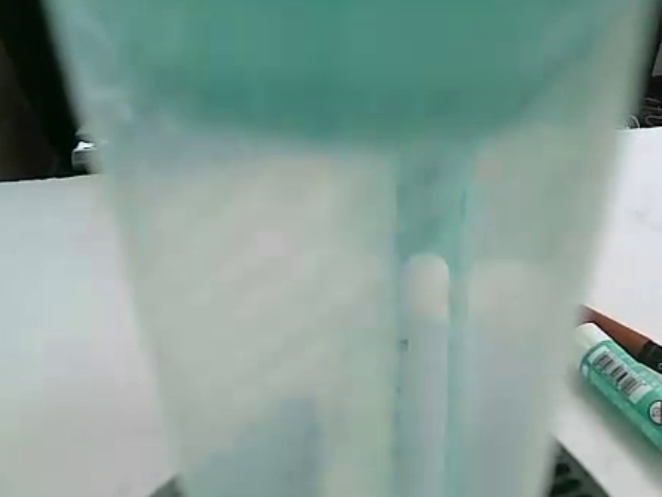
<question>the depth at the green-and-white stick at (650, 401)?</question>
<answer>0.239 m</answer>
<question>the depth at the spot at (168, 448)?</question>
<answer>0.236 m</answer>
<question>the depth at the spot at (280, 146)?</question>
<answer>0.181 m</answer>
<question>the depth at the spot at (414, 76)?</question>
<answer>0.176 m</answer>
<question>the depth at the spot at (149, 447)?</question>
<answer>0.235 m</answer>
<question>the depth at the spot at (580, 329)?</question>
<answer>0.271 m</answer>
